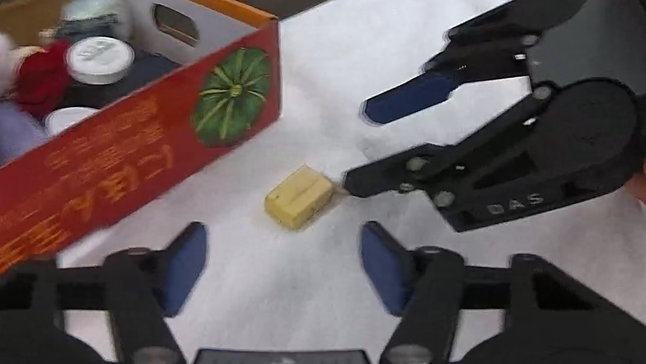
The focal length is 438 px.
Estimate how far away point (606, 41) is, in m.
0.14
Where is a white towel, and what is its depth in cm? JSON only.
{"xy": [599, 244], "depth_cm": 18.6}
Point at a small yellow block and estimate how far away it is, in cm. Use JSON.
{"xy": [299, 197], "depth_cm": 21.5}
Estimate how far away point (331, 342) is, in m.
0.16
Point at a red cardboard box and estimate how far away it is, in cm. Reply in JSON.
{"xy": [101, 163], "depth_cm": 18.5}
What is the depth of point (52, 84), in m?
0.24
